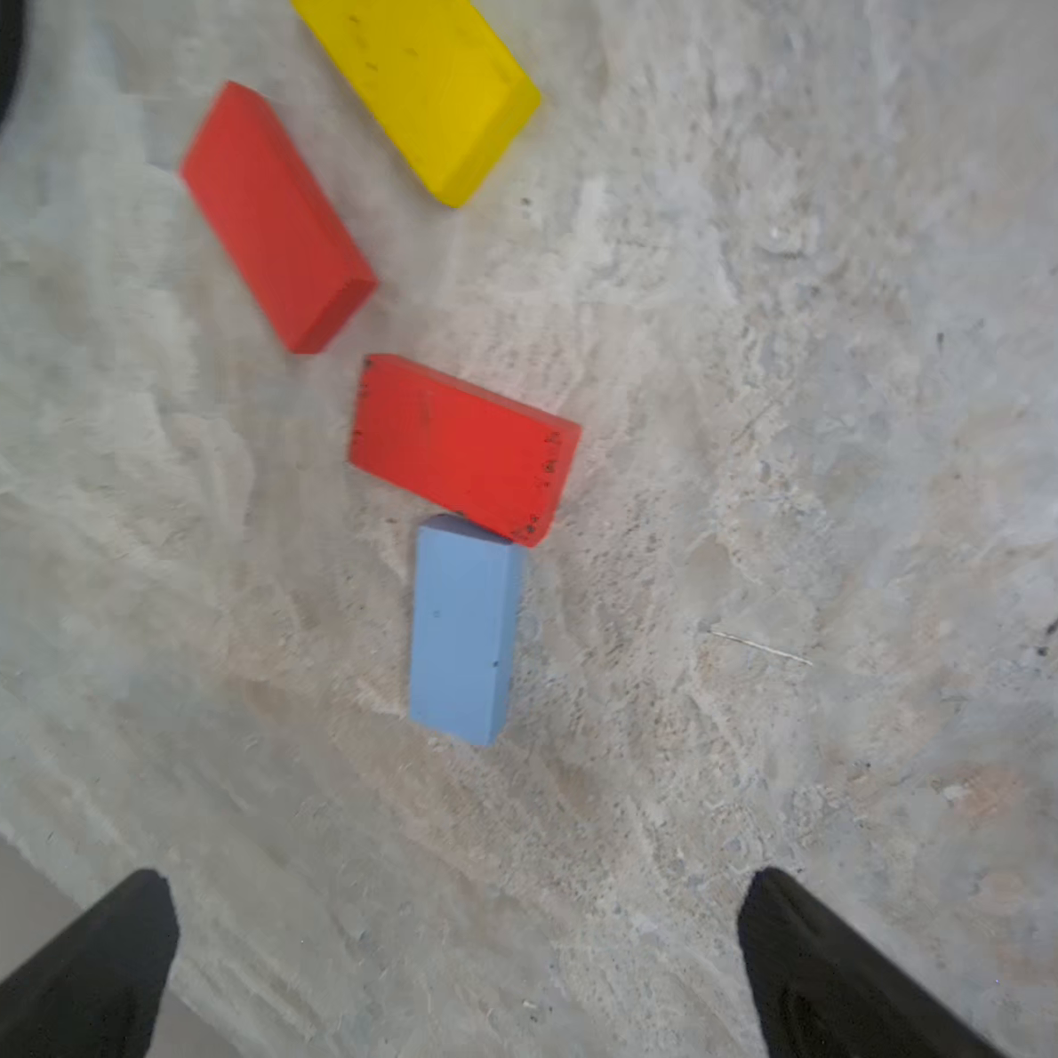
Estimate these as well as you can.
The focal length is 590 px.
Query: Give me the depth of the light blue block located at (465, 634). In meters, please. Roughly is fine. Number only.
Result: 0.17
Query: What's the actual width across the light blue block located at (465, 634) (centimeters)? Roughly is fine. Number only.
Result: 3
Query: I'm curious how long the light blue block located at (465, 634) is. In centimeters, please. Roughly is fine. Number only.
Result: 6
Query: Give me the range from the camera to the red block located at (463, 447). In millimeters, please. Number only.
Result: 152
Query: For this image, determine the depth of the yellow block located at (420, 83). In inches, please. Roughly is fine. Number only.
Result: 5
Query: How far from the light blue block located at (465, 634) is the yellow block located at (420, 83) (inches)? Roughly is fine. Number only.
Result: 5
